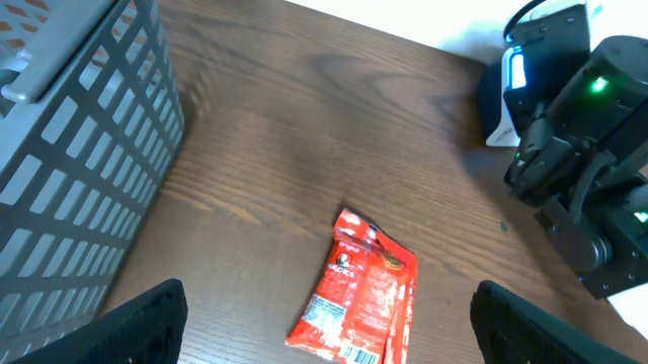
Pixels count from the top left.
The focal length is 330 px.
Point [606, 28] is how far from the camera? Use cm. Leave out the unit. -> 43.9
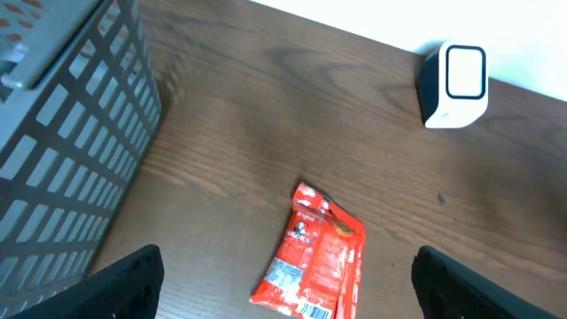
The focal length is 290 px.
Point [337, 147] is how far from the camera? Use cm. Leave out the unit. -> 46.2
